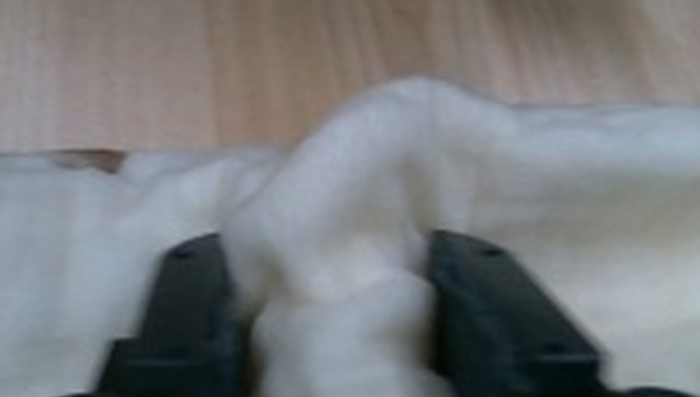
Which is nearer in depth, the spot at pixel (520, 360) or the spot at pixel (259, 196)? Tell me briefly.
The spot at pixel (520, 360).
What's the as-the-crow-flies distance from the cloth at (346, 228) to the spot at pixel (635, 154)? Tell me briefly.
3.7cm or so.
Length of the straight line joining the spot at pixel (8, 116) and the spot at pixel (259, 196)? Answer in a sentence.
That's roughly 6.2cm.
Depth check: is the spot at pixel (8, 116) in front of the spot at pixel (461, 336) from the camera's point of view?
no
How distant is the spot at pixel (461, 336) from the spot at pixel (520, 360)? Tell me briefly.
Estimated: 1.2cm.
